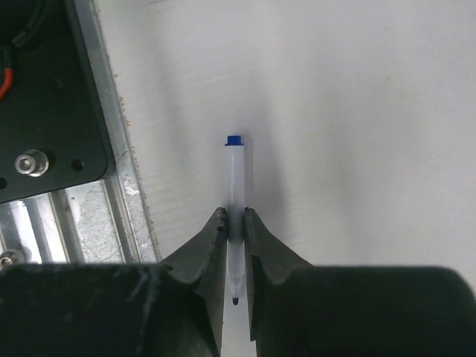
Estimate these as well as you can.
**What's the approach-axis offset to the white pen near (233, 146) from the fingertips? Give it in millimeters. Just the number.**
20

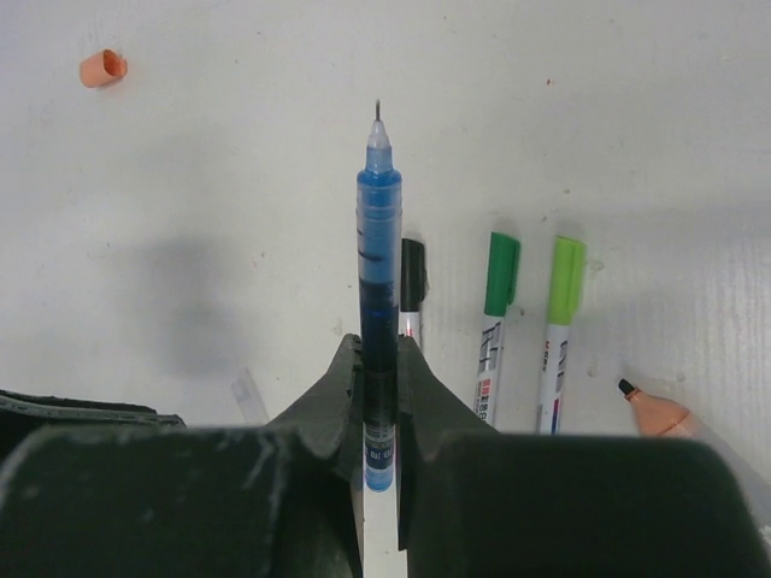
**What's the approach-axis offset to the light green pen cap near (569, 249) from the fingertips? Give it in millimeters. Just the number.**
72

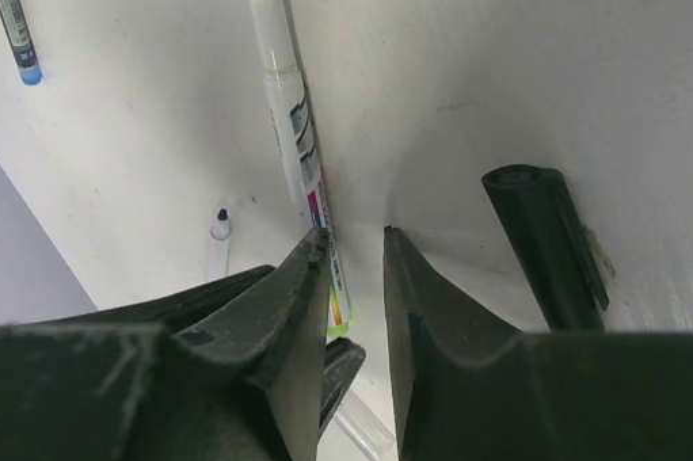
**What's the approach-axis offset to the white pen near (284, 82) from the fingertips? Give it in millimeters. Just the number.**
28

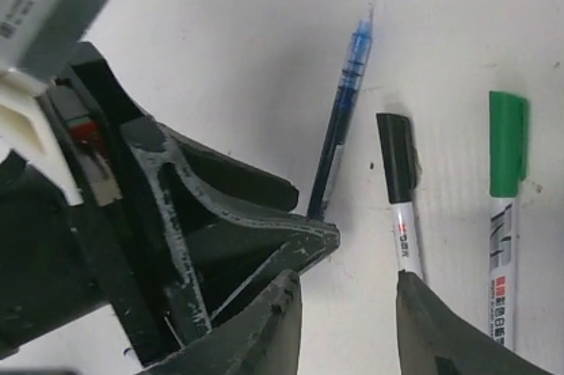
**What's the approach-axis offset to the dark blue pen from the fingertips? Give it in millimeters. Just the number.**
144

